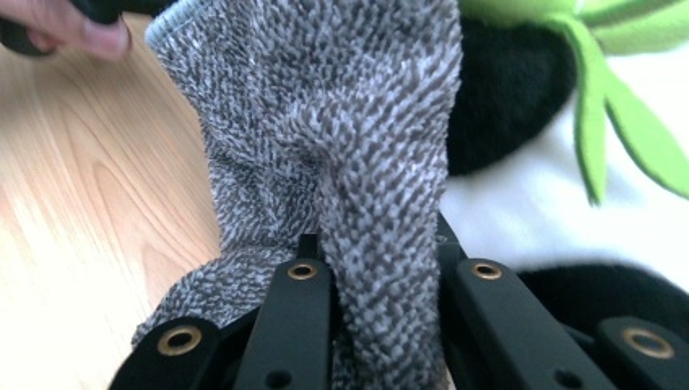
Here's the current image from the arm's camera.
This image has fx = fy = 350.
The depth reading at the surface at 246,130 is 108 mm.
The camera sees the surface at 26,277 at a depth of 172 mm.
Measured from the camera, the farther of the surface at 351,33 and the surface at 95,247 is the surface at 95,247.
